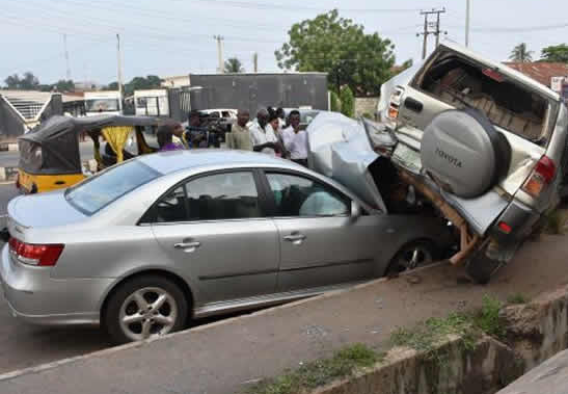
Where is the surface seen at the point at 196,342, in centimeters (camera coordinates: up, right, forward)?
(-97, -58, 378)

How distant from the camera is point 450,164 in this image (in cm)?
467

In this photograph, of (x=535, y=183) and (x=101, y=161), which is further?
(x=101, y=161)

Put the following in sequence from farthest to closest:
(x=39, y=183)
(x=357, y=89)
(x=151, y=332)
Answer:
1. (x=357, y=89)
2. (x=39, y=183)
3. (x=151, y=332)

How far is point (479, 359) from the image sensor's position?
4.03 metres

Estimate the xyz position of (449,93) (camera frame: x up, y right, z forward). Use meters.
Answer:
(1.08, 1.72, 5.90)

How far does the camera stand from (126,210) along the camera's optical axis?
13.6ft

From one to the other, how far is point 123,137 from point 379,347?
20.2ft

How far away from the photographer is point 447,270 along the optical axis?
523 cm

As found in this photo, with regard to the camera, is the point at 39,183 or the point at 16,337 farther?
the point at 39,183

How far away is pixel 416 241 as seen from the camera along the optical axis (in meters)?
5.41

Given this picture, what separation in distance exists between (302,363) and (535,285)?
2596mm

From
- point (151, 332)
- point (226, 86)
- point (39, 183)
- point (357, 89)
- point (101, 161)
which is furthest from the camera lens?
point (357, 89)

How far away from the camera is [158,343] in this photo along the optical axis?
3.75m

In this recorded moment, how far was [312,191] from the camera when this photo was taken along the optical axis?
4937 millimetres

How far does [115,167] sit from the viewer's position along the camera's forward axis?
16.7 feet

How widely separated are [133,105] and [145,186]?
30.5 m

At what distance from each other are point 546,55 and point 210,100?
5808cm

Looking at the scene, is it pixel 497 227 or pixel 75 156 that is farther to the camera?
pixel 75 156

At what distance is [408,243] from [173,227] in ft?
7.52

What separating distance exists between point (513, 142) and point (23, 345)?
427cm

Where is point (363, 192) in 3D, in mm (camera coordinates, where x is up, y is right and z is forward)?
(39, 747, 5285)

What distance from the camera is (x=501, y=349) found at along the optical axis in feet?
13.6
